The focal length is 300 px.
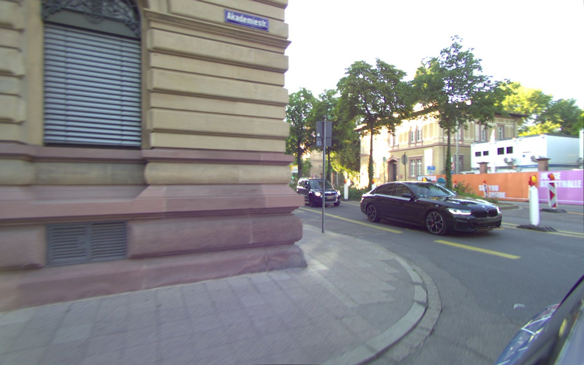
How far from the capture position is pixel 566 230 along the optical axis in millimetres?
8206

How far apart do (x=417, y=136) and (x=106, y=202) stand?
137ft

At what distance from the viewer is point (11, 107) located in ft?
11.6

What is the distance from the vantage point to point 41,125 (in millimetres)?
4013

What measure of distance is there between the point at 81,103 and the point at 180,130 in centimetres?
140

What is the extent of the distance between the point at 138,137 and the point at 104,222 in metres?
1.33

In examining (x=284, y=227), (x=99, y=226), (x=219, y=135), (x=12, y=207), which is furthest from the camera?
(x=284, y=227)

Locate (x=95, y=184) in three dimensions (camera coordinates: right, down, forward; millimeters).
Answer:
(-2669, 77, 4179)

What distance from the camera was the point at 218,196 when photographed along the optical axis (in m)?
4.35

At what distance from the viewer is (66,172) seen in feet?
13.2

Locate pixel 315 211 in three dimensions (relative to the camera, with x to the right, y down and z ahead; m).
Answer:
(1.36, 1.52, 14.78)

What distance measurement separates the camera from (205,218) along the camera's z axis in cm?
432

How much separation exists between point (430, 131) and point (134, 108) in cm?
3950

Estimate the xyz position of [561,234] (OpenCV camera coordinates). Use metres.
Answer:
(6.91, 1.34, 7.62)

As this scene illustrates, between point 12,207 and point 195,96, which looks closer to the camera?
point 12,207

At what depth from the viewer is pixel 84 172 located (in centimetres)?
410

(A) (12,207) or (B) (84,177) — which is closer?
(A) (12,207)

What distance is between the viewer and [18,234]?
3.44 m

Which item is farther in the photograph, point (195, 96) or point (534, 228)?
point (534, 228)

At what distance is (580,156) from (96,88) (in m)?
40.2

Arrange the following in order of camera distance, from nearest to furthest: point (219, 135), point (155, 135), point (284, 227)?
point (155, 135), point (219, 135), point (284, 227)

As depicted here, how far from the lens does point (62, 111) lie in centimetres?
419

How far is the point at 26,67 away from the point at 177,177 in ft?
7.43
